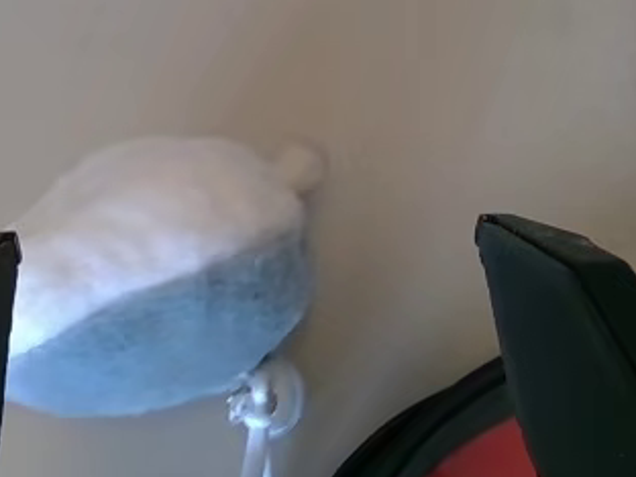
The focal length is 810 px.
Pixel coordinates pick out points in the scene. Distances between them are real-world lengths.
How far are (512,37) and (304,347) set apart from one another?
12.2 centimetres

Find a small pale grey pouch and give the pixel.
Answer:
[151,286]

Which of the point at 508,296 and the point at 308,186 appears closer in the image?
the point at 508,296

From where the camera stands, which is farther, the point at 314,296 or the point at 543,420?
the point at 314,296

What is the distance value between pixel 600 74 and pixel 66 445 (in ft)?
0.628

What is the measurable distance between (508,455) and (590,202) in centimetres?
7.9

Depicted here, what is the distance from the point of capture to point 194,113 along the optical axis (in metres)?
0.274

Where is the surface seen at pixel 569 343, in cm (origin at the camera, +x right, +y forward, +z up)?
(2.9, 10.0, -1.2)

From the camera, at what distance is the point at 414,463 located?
190 millimetres

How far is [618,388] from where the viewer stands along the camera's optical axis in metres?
0.088

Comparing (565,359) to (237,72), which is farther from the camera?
(237,72)

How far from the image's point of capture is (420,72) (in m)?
0.267

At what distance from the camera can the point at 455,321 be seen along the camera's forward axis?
0.224 m

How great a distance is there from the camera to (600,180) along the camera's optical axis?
0.238 m

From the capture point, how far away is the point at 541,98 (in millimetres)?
255

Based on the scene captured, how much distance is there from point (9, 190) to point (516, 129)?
0.167 meters

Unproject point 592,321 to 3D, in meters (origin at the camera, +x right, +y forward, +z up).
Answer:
(0.030, 0.095, -0.009)

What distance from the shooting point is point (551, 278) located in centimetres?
10.6
